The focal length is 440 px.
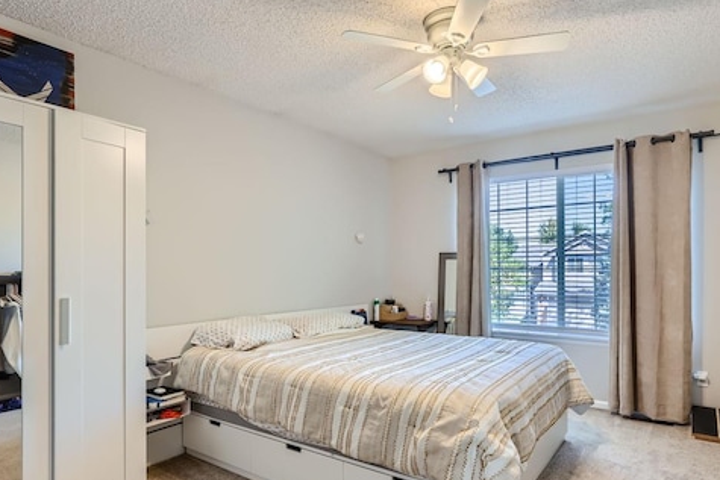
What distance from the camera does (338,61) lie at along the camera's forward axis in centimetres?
289

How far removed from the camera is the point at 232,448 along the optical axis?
267cm

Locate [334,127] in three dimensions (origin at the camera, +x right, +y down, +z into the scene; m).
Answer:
(-0.23, -1.05, 4.26)

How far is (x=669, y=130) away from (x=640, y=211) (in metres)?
0.72

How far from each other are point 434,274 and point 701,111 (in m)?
2.79

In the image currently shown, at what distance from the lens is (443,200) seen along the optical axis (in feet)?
15.8

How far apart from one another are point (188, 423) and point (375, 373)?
1481 millimetres

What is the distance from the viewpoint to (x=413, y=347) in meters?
3.04

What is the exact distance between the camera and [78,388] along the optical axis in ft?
7.09

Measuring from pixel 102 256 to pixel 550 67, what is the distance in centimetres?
287

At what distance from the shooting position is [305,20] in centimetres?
244

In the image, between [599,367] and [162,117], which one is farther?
[599,367]

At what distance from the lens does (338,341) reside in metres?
3.30

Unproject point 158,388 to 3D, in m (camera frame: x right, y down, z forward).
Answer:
(-1.28, 0.96, 2.84)

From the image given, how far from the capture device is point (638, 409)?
11.2ft

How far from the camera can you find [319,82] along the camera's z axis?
3.23m

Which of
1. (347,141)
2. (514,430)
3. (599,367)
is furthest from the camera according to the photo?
(347,141)

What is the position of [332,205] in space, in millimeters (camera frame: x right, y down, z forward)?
(-257, -338, 4477)

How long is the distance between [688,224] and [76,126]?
417 cm

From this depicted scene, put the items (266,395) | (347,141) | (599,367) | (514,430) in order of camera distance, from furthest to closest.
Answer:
(347,141) > (599,367) > (266,395) > (514,430)

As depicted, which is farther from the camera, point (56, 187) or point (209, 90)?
point (209, 90)

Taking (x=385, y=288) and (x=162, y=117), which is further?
(x=385, y=288)

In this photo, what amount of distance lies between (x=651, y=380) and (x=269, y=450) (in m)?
3.04
